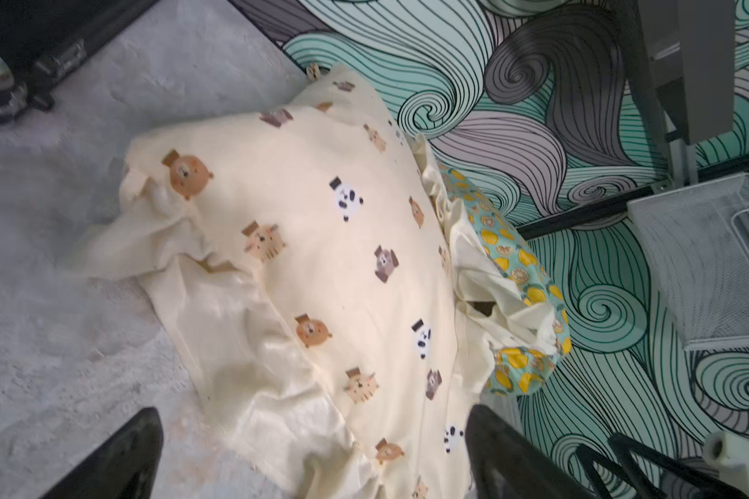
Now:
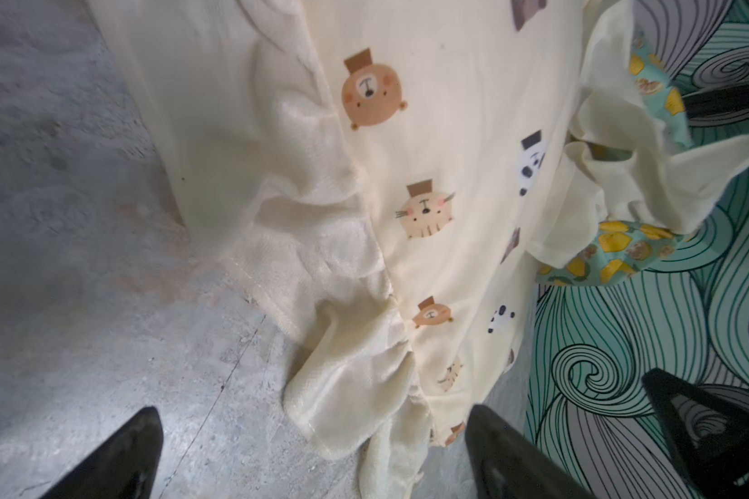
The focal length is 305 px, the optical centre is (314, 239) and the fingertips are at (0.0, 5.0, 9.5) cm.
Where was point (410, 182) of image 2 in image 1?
[347, 369]
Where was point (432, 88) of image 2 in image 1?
[344, 326]
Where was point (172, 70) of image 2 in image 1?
[200, 333]
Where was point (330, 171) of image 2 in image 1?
[297, 372]
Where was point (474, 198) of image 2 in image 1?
[392, 365]
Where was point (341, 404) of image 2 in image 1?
out of view
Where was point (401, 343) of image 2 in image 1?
[371, 479]
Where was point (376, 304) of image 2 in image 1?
[345, 451]
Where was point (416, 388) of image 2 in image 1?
out of view
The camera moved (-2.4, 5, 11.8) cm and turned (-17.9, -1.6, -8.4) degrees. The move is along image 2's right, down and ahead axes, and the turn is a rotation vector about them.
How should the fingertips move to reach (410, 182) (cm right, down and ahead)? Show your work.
Same point in image 1: (347, 369)
Lens distortion: small, but non-square pixels can throw off triangulation
Estimated depth: about 15.7 cm
Right of the camera = (x - centre x) * depth / focal length = (410 - 314) * 15.7 / 305 = 4.9 cm
Down from the camera = (y - centre y) * depth / focal length = (182 - 239) * 15.7 / 305 = -2.9 cm
Offset = (right, down, depth) - fingertips = (4.9, -2.9, 15.7) - (0.0, 5.0, 9.5) = (4.9, -7.9, 6.2) cm
Between the fingers? no
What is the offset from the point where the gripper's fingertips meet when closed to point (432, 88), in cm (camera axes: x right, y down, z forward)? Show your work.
Same point in image 1: (344, 326)
Lens distortion: small, but non-square pixels can throw off triangulation
Estimated depth: about 13.7 cm
Right of the camera: about 5.3 cm
Down from the camera: about -6.4 cm
Offset = (right, down, depth) - fingertips = (5.3, -6.4, 13.7) - (0.0, 5.0, 9.5) = (5.3, -11.4, 4.2) cm
Between the fingers? no
